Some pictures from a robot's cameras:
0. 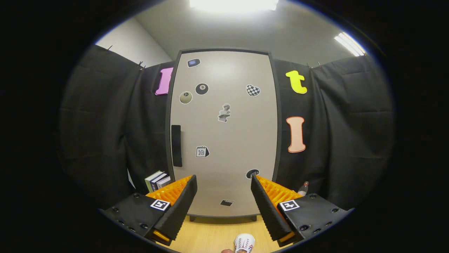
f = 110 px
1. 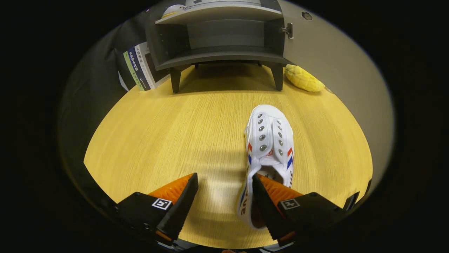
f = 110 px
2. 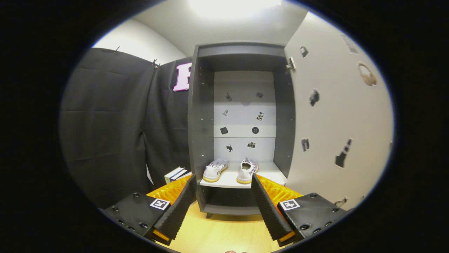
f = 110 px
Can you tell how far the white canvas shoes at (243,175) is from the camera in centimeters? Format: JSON {"estimate_cm": 39}
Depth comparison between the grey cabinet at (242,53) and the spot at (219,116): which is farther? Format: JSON {"estimate": "spot at (219,116)"}
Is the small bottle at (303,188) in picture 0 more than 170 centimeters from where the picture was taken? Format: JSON {"estimate": false}
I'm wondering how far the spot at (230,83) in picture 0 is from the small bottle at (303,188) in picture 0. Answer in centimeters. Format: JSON {"estimate_cm": 101}
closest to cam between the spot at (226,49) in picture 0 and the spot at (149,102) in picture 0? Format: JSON {"estimate": "spot at (226,49) in picture 0"}
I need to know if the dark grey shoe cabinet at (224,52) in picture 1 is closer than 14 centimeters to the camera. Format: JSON {"estimate": false}
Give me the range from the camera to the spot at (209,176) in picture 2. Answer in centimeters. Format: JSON {"estimate_cm": 39}
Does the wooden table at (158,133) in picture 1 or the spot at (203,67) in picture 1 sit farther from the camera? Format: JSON {"estimate": "spot at (203,67) in picture 1"}
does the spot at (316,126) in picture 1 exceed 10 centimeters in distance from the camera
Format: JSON {"estimate": true}
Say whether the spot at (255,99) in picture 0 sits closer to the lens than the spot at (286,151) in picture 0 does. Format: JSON {"estimate": true}
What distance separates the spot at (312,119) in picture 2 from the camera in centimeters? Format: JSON {"estimate_cm": 23}
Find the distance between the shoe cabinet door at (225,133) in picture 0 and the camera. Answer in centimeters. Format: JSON {"estimate_cm": 35}
